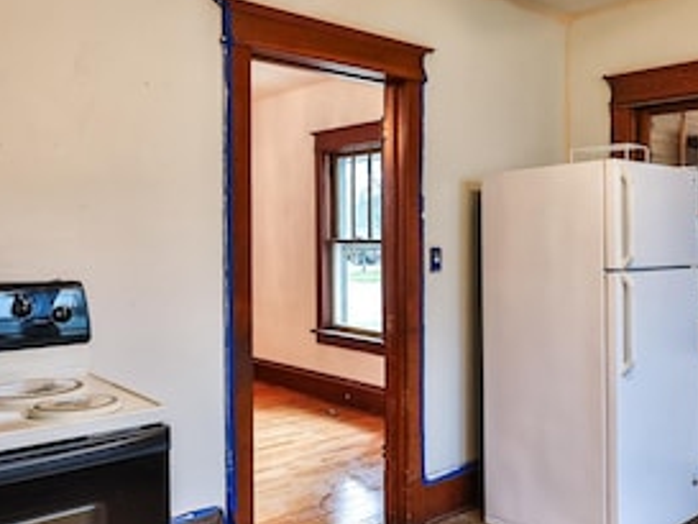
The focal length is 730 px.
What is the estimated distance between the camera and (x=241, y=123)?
2.63 meters

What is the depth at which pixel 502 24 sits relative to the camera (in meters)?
3.52

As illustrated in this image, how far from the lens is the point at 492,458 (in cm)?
323

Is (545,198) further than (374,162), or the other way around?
(374,162)

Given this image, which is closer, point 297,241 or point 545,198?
point 545,198

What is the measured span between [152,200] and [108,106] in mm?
321

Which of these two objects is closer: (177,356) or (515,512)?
(177,356)

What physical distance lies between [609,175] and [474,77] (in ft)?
3.23

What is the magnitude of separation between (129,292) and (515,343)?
1603mm

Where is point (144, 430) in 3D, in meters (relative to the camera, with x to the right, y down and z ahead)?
(-0.46, 0.39, 1.75)

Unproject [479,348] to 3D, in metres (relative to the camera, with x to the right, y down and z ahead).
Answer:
(0.65, 0.42, 3.50)

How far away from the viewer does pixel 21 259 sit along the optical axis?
2215mm

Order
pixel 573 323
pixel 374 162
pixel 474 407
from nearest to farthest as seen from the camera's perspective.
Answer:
1. pixel 573 323
2. pixel 474 407
3. pixel 374 162

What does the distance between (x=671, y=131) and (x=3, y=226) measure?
2.96 metres

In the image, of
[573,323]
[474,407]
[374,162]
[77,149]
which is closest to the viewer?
[77,149]

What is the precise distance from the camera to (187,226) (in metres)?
2.53

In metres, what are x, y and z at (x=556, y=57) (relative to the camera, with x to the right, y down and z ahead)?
(1.12, -1.09, 3.79)

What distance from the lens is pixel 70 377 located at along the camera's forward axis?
215 cm

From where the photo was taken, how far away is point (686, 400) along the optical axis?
300 cm

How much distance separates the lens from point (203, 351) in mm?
2589

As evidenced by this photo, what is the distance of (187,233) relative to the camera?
2.54 metres

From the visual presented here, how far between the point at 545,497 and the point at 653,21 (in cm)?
232

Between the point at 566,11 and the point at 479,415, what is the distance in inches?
84.9
